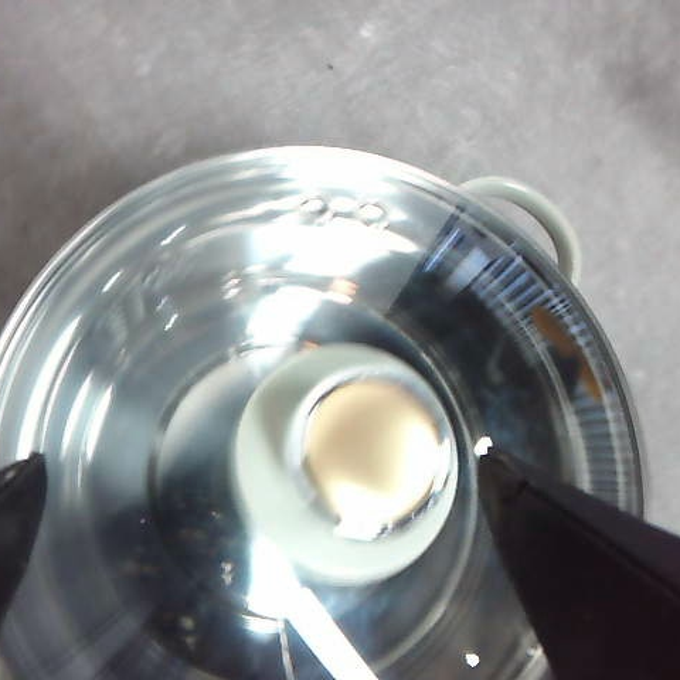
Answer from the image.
**Question:** Quick one: fingertip distance to the sage knob?
1. 51 mm 2. 84 mm
**Answer:** 1

